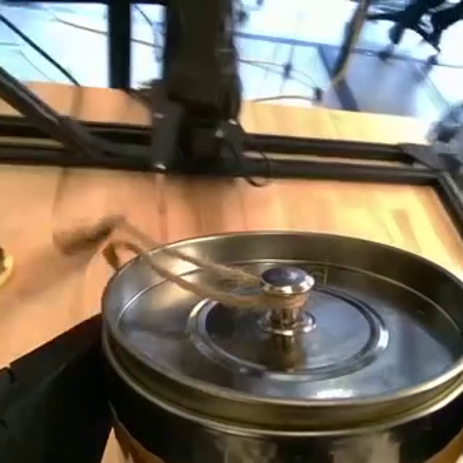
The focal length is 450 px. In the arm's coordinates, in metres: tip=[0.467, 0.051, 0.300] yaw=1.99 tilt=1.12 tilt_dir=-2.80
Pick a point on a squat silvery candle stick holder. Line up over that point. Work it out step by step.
Squat silvery candle stick holder: at (288, 345)
Where the gripper would land: (291, 323)
Error right in the picture ≈ -0.005 m
Error up in the picture ≈ -0.016 m
Picture right, in the arm's axes = (cos(yaw), sin(yaw)) = (cos(1.99), sin(1.99)) = (-0.407, 0.913)
Picture up, in the arm's axes = (-sin(yaw), cos(yaw)) = (-0.913, -0.407)
Move = error right × picture right + error up × picture up = -0.005 × (-0.407, 0.913) + (-0.016) × (-0.913, -0.407) = (0.017, 0.002) m
Target = tip + move = (0.467, 0.051) + (0.017, 0.002) = (0.484, 0.053) m
Distance to move = √(0.017² + 0.002²) = 0.017 m
Lined up to begin with (within 0.02 m)? 0.017 < 0.02, so yes
